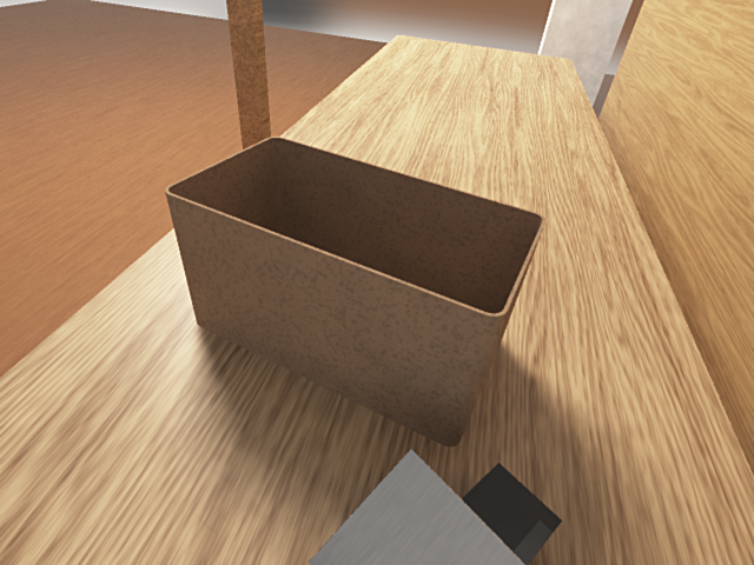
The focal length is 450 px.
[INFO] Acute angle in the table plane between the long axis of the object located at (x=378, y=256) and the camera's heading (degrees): 67°
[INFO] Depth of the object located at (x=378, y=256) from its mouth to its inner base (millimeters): 140 mm
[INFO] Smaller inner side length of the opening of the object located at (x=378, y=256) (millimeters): 140 mm
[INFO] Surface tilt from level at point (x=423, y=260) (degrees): 90°
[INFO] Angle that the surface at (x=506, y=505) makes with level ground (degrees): 0°
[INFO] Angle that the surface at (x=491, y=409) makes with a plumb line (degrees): 90°
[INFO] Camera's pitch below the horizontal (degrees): 39°
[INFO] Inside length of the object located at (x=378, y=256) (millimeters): 269 mm
